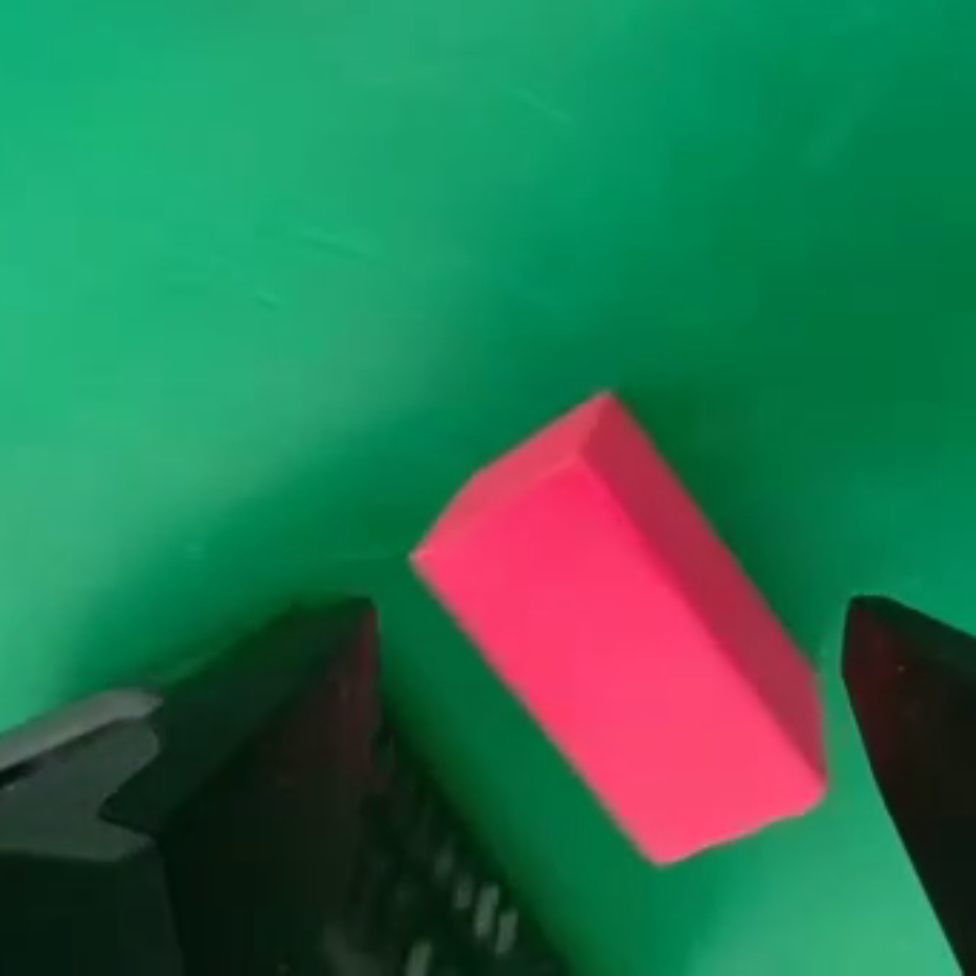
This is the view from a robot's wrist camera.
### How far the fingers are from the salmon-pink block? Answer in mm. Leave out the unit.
16

